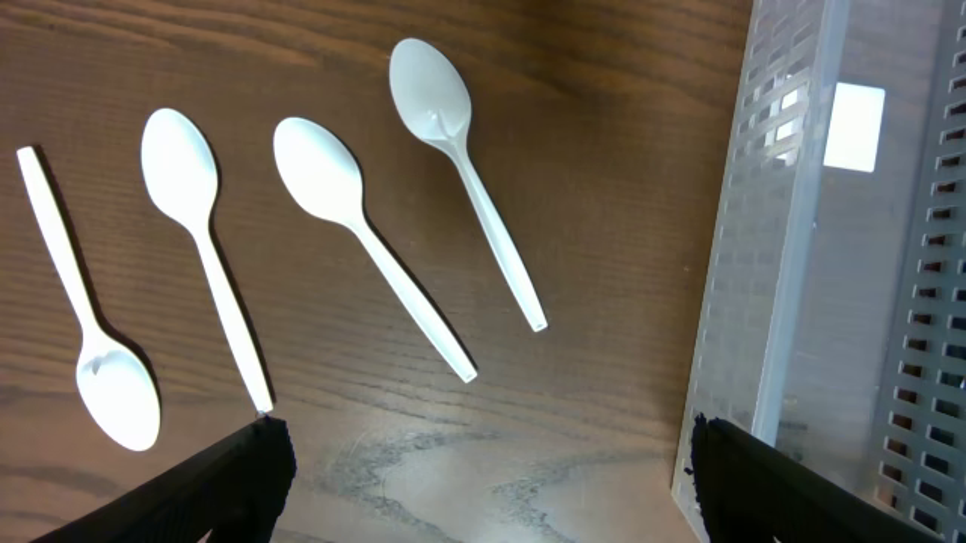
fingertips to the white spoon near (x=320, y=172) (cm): 20
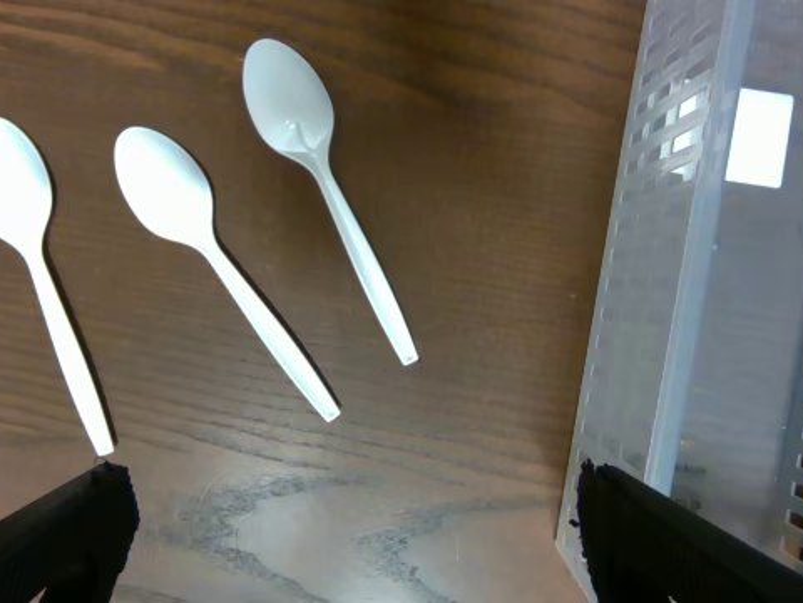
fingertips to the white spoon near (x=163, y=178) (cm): 20
